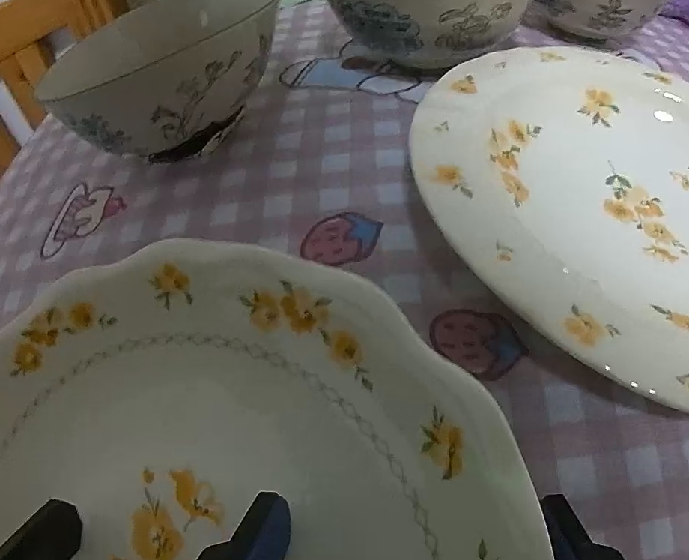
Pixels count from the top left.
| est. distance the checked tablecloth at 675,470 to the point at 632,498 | 2.0 cm. |
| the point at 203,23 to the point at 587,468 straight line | 20.5 cm. |
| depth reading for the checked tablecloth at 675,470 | 11.0 cm. |
